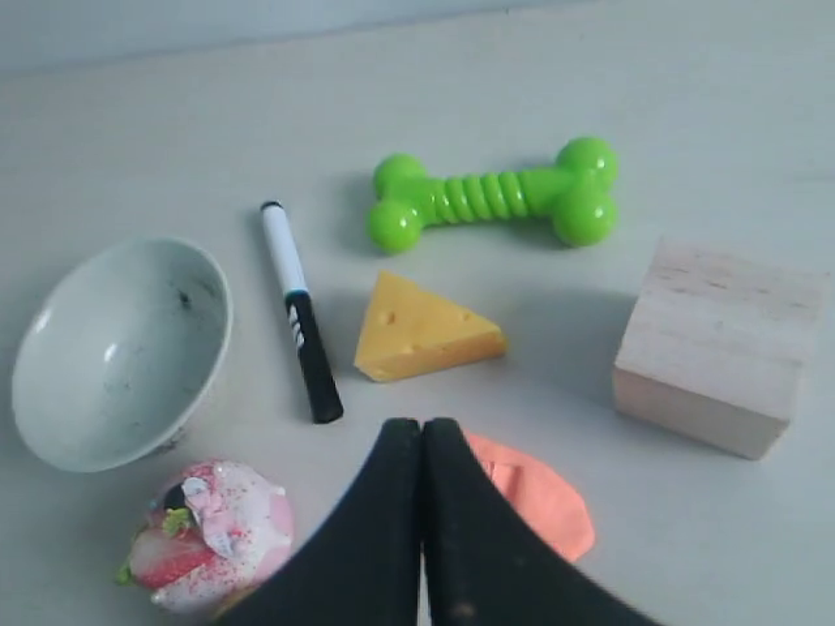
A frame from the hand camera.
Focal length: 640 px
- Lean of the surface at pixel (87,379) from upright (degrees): 28 degrees
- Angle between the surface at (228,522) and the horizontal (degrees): 36 degrees
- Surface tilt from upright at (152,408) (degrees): 86 degrees
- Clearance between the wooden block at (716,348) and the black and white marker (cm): 13.4 cm
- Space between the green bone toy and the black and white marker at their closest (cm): 4.6 cm
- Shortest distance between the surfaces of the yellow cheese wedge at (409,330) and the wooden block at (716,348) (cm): 5.7 cm
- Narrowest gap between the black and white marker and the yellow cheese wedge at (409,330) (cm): 2.0 cm
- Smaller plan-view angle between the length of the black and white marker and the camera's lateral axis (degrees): 71 degrees
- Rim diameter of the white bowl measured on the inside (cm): 12.0 cm
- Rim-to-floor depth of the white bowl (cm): 4.8 cm
